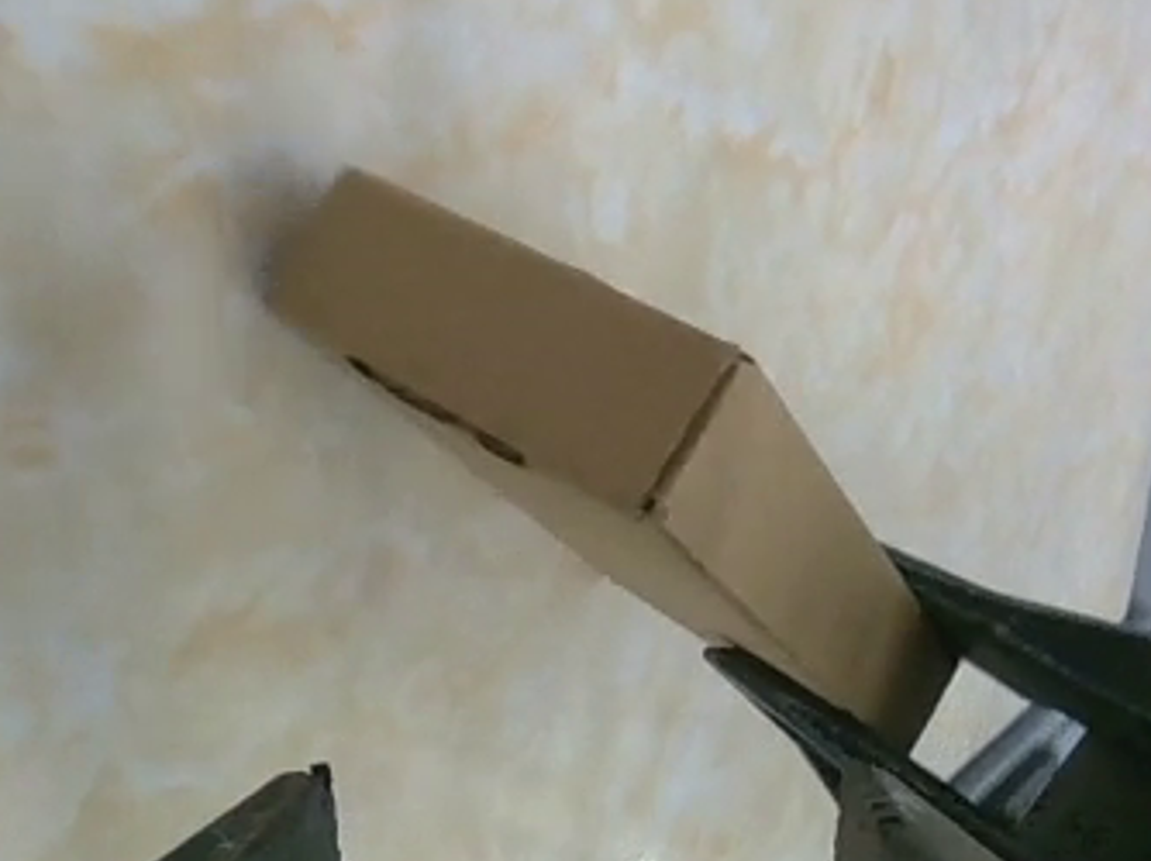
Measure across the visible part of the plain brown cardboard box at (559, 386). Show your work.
Physical size ≈ 13.0 cm
Endpoints: (306, 218), (931, 634)
Size in pixels = sqrt((931 - 306)^2 + (634 - 218)^2) = 751 px
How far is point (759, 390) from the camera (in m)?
0.175
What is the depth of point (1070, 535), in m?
0.655
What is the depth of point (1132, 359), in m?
0.667
